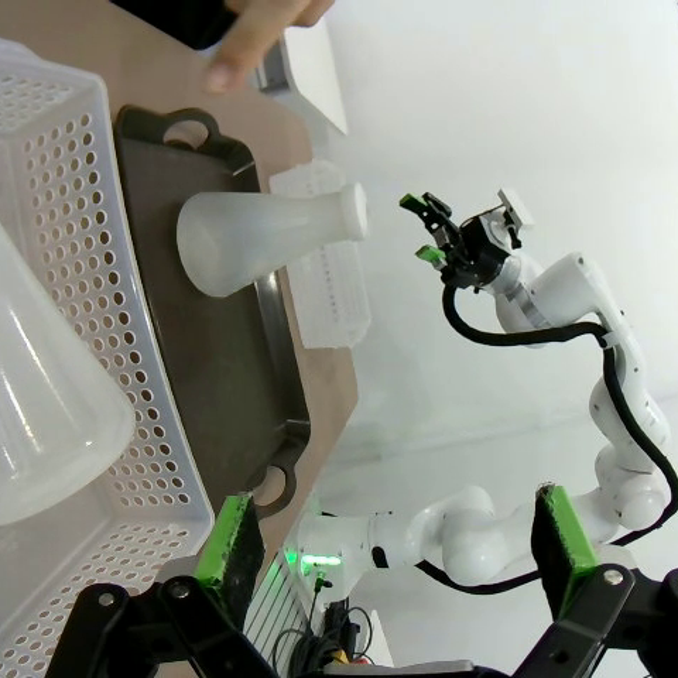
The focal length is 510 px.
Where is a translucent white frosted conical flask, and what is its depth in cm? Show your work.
Pixel: (233, 236)
Edge pixels: (178, 247), (365, 235)
Size in pixels = √((365 − 178)² + (247 − 235)²) = 187 px
Actual size ≈ 17.1 cm
Distance = focal length × actual size ÷ size in pixels = 510 × 17.1 ÷ 187 = 46.6 cm
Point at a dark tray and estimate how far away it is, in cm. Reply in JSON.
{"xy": [228, 353], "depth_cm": 51.5}
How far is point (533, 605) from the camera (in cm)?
191.7
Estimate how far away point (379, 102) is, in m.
1.50
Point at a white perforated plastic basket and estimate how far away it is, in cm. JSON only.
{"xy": [4, 585], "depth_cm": 20.0}
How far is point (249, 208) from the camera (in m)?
0.44
